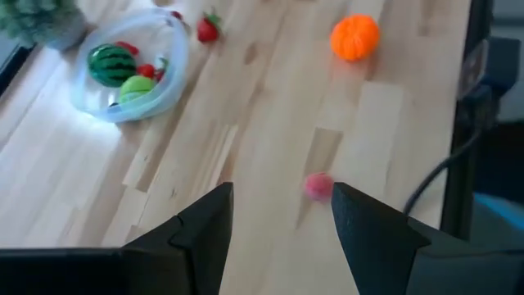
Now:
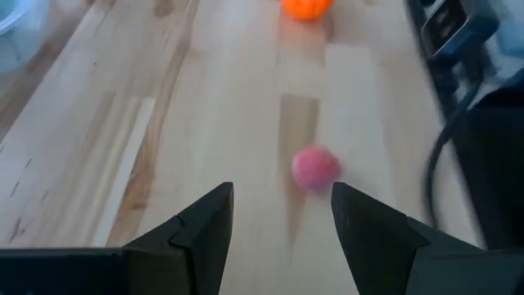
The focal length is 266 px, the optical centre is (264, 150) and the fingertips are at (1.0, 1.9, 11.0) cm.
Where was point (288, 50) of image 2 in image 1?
[333, 89]
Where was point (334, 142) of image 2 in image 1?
[345, 167]
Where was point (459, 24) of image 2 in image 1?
[476, 75]
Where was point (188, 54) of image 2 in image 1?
[261, 94]
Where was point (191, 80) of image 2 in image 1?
[260, 114]
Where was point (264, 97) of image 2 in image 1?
[303, 129]
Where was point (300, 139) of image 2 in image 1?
[321, 163]
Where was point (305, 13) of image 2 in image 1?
[349, 55]
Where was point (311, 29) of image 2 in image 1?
[355, 69]
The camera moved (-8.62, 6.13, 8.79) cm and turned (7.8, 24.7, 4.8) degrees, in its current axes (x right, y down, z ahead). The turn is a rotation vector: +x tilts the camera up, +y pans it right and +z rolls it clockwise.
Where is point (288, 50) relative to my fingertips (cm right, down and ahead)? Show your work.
In image 1: (333, 89)
Lens distortion: small
Without the rotation = (333, 89) rotated by (-7.8, -24.7, -4.8) degrees = (212, 127)
Disparity in y = 127 - 50 = 77 px
Pixels from centre = 127 - 150 = -23 px
Depth = (focal length * move down - pixels from centre * move ahead) / disparity = (266 * 6.13 - (-23) * 8.79) / 77 = (1630.58 - (-202.17)) / 77 = 1832.75 / 77 = 23.8 cm
Right of the camera = (x - centre x) * depth / focal length = (288 - 264) * 23.8 / 266 = 2.1 cm
Down from the camera = (y - centre y) * depth / focal length = (50 - 150) * 23.8 / 266 = -8.9 cm
From the fingertips = (right, down, depth) - fingertips = (2.1, -8.9, 23.8) - (1.0, 1.9, 11.0) = (1.1, -10.8, 12.8) cm
Would closing now pinch that exact spot? no
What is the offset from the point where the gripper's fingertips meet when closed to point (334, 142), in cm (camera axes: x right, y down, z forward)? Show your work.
In image 1: (345, 167)
Lens distortion: small
Without the rotation = (345, 167) rotated by (-7.8, -24.7, -4.8) degrees = (231, 201)
Disparity in x = 231 - 334 = -103 px
Pixels from centre = 231 - 264 = -33 px
Depth = (focal length * move right - pixels from centre * move ahead) / disparity = (266 * (-8.62) - (-33) * 8.79) / (-103) = (-2292.92 - (-290.07)) / (-103) = -2002.85 / (-103) = 19.4 cm
Right of the camera = (x - centre x) * depth / focal length = (334 - 264) * 19.4 / 266 = 5.1 cm
Down from the camera = (y - centre y) * depth / focal length = (142 - 150) * 19.4 / 266 = -0.6 cm
From the fingertips = (right, down, depth) - fingertips = (5.1, -0.6, 19.4) - (1.0, 1.9, 11.0) = (4.1, -2.5, 8.4) cm
Would closing now pinch that exact spot? no
